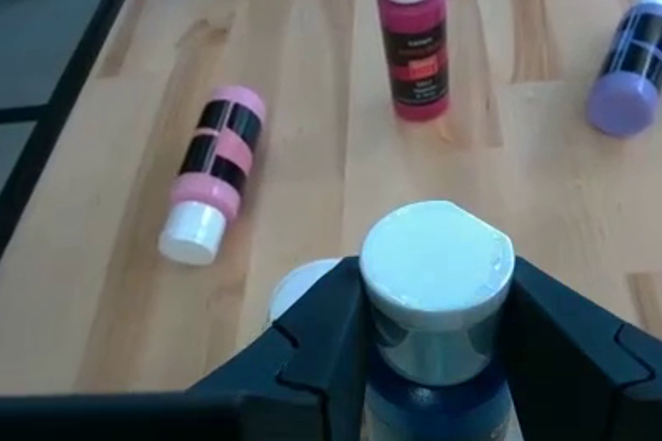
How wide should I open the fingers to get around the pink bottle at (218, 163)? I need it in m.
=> 0.031 m
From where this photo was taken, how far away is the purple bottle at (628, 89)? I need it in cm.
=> 26.5 cm
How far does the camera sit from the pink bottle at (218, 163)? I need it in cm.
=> 26.8 cm
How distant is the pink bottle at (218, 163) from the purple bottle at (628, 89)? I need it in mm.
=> 207 mm
